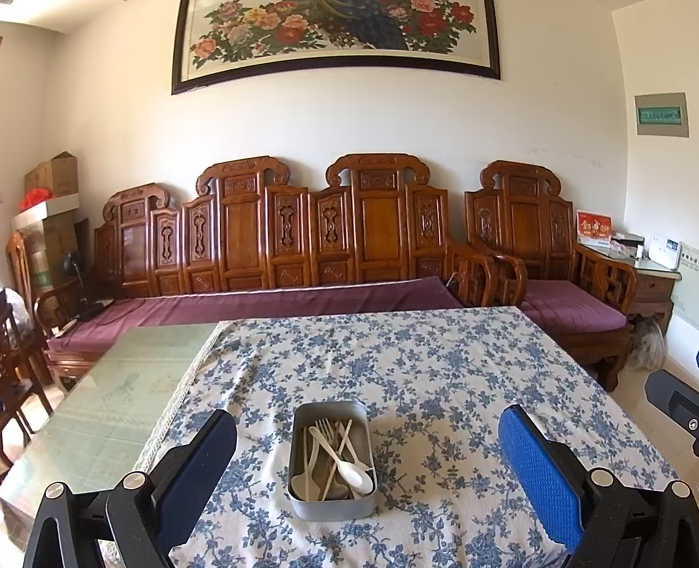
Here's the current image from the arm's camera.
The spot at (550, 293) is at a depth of 1.36 m.
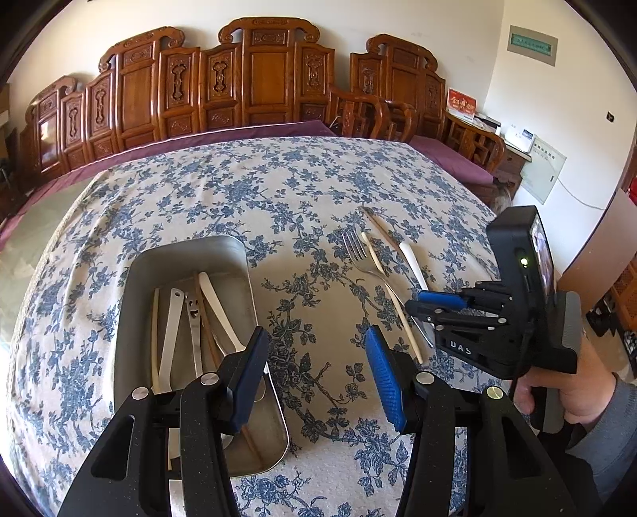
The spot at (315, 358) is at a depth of 0.21 m.
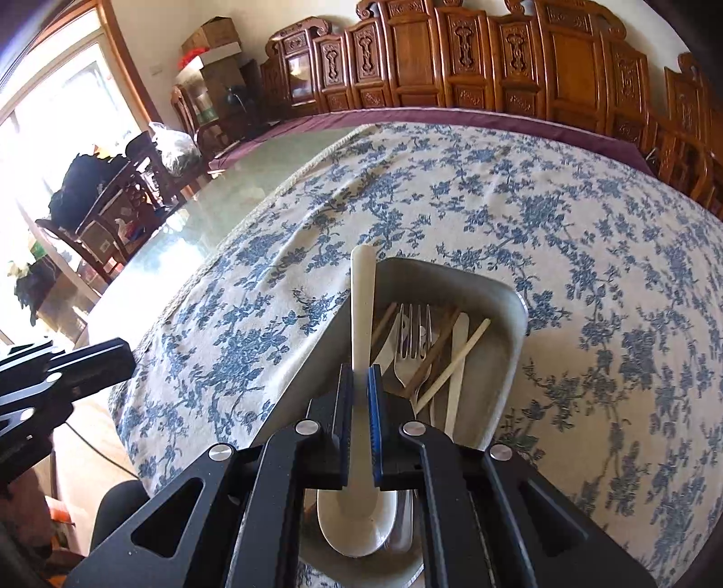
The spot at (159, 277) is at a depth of 0.41 m.
